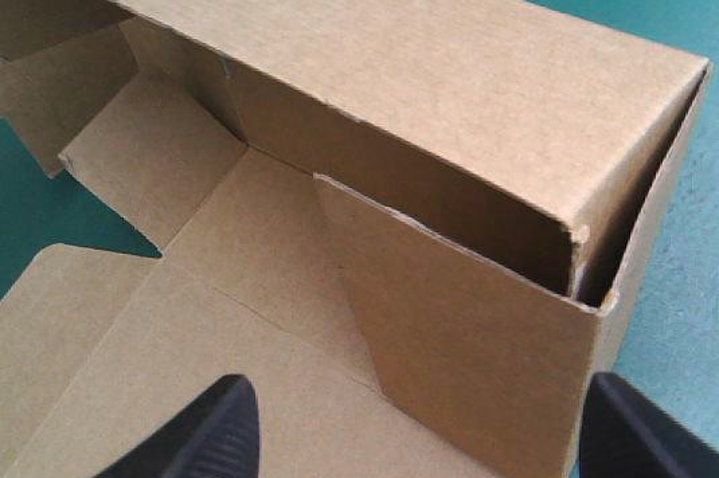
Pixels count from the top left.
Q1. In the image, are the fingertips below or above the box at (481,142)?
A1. Below.

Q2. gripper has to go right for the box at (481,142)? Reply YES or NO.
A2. YES.

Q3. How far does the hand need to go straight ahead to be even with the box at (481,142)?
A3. 7.8 cm.

